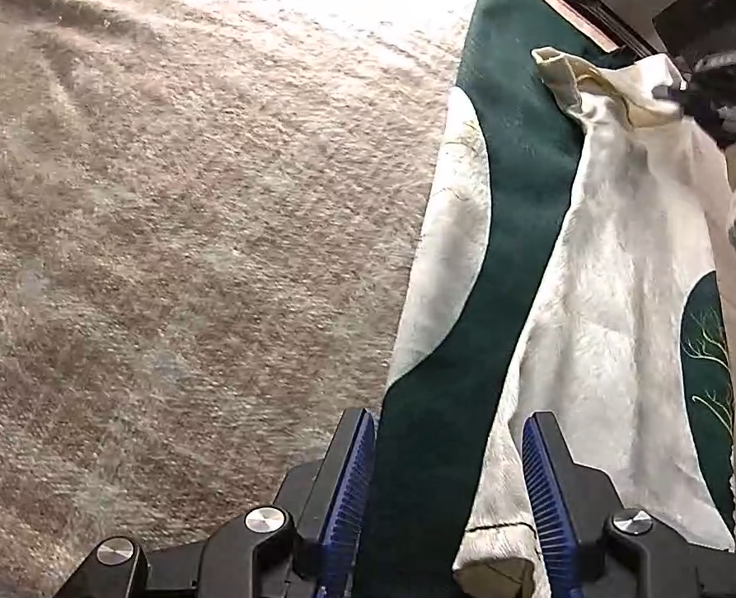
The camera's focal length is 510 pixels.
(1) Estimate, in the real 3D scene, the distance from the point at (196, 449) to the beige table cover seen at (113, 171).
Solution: About 91 mm apart.
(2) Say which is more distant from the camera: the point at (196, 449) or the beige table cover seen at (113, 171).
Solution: The farther one is the beige table cover seen at (113, 171).
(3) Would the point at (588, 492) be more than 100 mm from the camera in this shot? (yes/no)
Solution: no
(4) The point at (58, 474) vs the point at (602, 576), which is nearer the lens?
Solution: Closer: the point at (602, 576)
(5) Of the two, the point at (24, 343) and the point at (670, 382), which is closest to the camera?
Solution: The closer one is the point at (24, 343).
